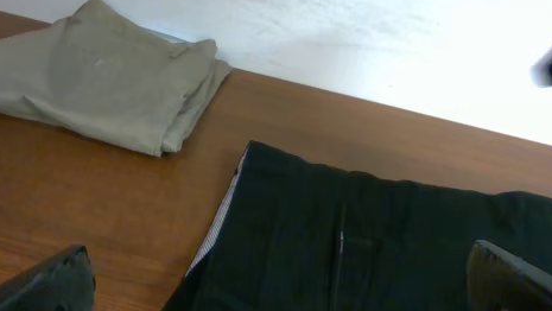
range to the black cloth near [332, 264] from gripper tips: 23 cm
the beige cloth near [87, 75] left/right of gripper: left
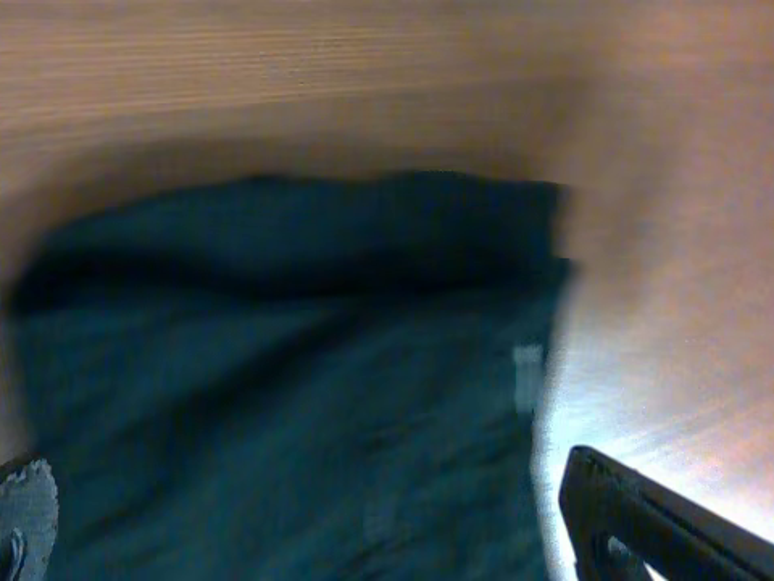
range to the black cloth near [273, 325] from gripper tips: 14 cm
